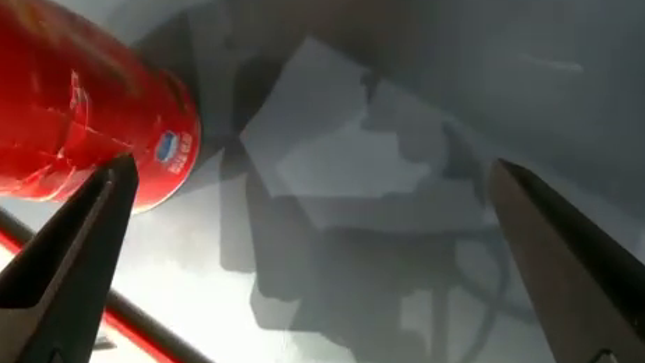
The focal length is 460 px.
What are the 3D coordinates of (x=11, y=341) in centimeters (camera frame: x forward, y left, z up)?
(6.6, 4.8, -2.5)

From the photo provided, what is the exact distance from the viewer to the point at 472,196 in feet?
0.716

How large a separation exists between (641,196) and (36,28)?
24.5 centimetres

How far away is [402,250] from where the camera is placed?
0.699 feet

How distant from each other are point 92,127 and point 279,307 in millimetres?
121

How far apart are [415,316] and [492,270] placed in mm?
41

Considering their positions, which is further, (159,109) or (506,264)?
(506,264)

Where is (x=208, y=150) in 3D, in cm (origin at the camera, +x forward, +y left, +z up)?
(22.1, 5.6, 1.5)

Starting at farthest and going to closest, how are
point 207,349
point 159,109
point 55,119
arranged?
point 207,349, point 159,109, point 55,119

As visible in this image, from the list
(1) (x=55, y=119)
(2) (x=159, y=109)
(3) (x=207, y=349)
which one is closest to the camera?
(1) (x=55, y=119)

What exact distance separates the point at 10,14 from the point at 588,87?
230mm

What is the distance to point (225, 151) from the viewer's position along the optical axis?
0.724 ft

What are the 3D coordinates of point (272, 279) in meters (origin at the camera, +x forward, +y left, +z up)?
(0.210, 0.023, -0.046)

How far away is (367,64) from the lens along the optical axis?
229mm

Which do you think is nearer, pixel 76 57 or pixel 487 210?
pixel 76 57

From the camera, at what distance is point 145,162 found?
0.526 feet

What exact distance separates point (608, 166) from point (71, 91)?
0.223 metres

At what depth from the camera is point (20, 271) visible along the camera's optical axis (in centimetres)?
7.9

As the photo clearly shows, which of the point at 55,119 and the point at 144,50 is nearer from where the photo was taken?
the point at 55,119

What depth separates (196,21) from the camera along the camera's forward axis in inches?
9.09

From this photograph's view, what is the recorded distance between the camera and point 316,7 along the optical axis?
0.231 m

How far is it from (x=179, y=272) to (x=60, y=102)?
121 mm

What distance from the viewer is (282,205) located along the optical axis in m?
0.216
